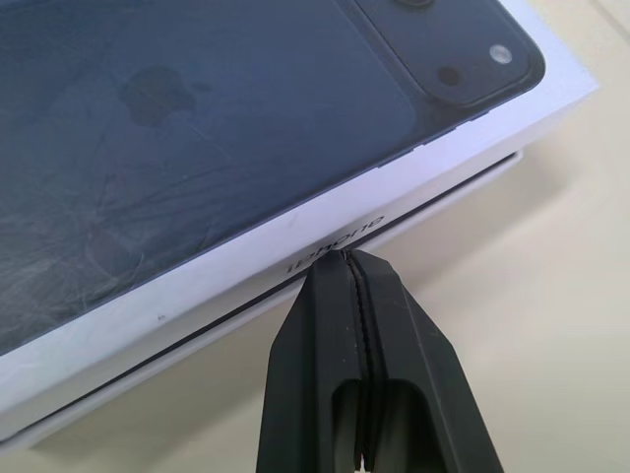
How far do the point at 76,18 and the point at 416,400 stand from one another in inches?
4.56

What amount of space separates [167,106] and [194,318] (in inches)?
1.95

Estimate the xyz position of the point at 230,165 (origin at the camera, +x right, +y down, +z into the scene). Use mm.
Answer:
(-18, -16, 88)

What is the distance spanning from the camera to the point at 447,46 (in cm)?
10.6

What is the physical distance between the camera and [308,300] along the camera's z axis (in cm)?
7.3

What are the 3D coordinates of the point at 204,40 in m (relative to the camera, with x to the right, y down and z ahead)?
(-0.027, -0.049, 0.097)

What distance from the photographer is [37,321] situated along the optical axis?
0.07 m

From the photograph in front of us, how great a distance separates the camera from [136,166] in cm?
8.6

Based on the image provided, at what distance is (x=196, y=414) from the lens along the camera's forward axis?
0.10 m

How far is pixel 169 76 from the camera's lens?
3.67 inches

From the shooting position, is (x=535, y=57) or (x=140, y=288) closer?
(x=140, y=288)

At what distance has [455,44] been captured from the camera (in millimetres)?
106

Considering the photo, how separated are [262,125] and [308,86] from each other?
1.6 centimetres

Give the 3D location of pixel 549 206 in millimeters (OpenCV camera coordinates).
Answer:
(90, -11, 145)

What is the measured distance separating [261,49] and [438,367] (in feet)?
0.28

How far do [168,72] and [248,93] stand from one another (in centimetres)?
2.0

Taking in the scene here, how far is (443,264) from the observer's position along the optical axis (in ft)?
0.43

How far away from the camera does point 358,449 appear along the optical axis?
6.3 centimetres

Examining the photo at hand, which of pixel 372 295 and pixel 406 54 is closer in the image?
pixel 372 295

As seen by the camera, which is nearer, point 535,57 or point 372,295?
point 372,295

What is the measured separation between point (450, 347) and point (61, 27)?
0.379ft
